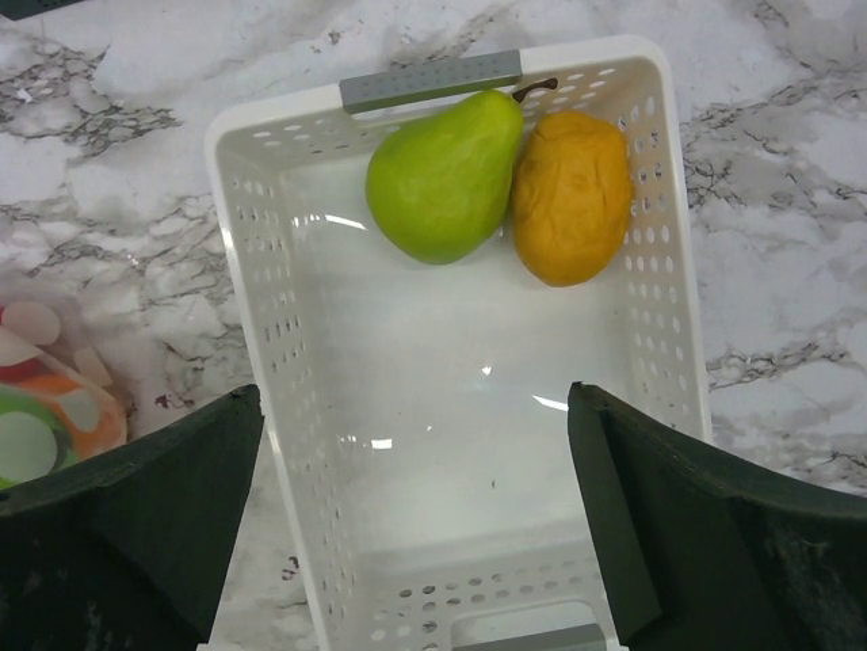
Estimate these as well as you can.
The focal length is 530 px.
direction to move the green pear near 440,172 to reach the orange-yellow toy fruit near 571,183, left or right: right
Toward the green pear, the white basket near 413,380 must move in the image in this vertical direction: up.
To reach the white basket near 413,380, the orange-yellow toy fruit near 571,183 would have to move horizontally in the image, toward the left.
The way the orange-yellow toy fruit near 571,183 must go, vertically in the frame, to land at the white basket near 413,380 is down.
